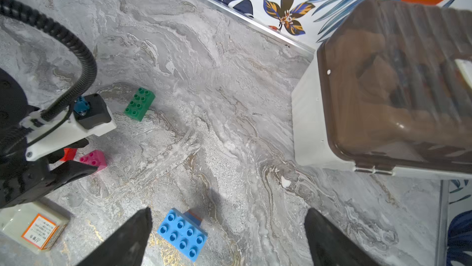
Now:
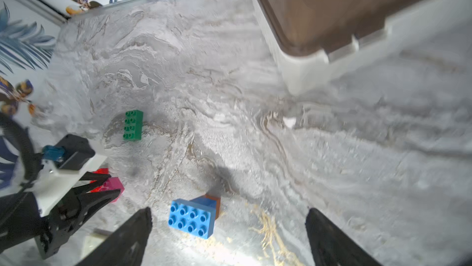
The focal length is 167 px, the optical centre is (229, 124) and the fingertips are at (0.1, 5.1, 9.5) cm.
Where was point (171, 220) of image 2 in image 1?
[164, 228]
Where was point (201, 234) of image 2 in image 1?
[191, 255]
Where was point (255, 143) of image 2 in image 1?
[252, 185]
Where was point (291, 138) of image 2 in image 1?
[282, 196]
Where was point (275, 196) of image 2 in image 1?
[252, 239]
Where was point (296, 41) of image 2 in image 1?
[341, 144]
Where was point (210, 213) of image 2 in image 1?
[205, 237]
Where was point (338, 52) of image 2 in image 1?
[361, 169]
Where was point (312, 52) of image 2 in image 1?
[347, 159]
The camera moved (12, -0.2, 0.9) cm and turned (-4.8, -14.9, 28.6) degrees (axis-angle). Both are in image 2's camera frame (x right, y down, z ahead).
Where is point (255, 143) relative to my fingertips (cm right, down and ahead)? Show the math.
Same point in image 1: (252, 185)
Lens distortion: small
Corrected for the turn = (252, 185) rotated by (4.8, 14.9, -28.6) degrees = (322, 144)
Disparity in x = 322 - 255 = 67 px
Pixels from centre = 322 - 229 = 93 px
Depth = (focal length * move right - pixels from centre * move ahead) / disparity = (167 * 12 - 93 * 0.9) / 67 = (2004 - 83.7) / 67 = 1920.3 / 67 = 28.7 cm
Right of the camera = (x - centre x) * depth / focal length = (255 - 229) * 28.7 / 167 = 4.5 cm
Down from the camera = (y - centre y) * depth / focal length = (143 - 124) * 28.7 / 167 = 3.3 cm
From the fingertips = (right, down, depth) - fingertips = (4.5, 3.3, 28.7) - (0.1, 5.1, 9.5) = (4.4, -1.8, 19.2) cm
Between the fingers? no
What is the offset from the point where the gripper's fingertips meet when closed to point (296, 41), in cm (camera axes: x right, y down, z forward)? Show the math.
Same point in image 1: (341, 144)
Lens distortion: small
Corrected for the turn = (341, 144) rotated by (4.8, 14.9, -28.6) degrees = (410, 50)
Disparity in x = 410 - 296 = 114 px
Pixels from centre = 410 - 229 = 181 px
Depth = (focal length * move right - pixels from centre * move ahead) / disparity = (167 * 12 - 181 * 0.9) / 114 = (2004 - 162.9) / 114 = 1841.1 / 114 = 16.1 cm
Right of the camera ≈ 6.5 cm
Down from the camera ≈ -7.4 cm
From the fingertips = (right, down, depth) - fingertips = (6.5, -7.4, 16.1) - (0.1, 5.1, 9.5) = (6.4, -12.5, 6.6) cm
Between the fingers? no
